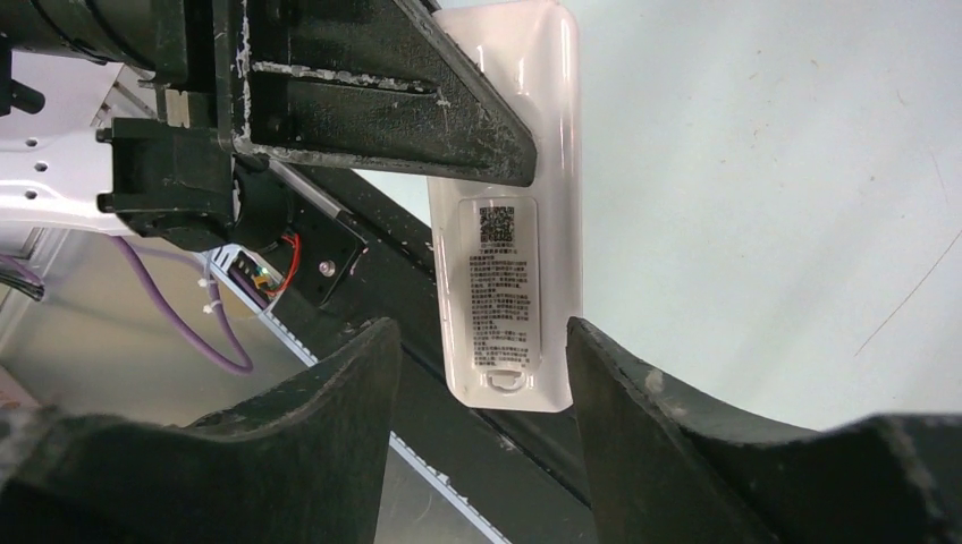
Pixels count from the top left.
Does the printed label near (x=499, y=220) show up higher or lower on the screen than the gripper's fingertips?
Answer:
higher
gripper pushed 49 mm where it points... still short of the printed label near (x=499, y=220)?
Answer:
no
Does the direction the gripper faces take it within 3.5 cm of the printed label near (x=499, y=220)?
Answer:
yes
